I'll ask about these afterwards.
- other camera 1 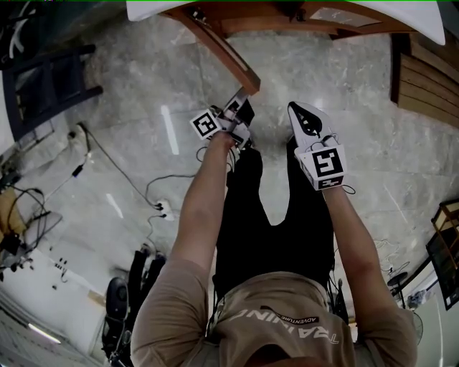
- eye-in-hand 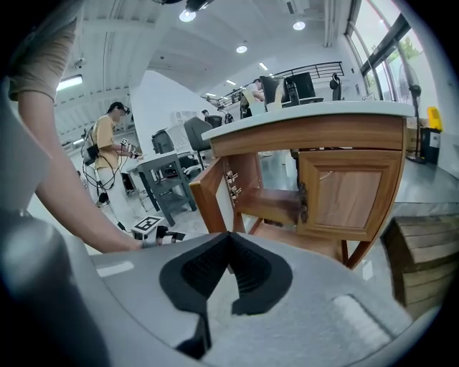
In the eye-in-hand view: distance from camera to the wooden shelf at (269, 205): 47cm
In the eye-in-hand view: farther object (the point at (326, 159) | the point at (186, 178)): the point at (186, 178)
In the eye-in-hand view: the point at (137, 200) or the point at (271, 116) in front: the point at (271, 116)
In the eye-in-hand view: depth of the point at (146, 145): 203cm
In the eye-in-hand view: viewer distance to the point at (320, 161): 21cm
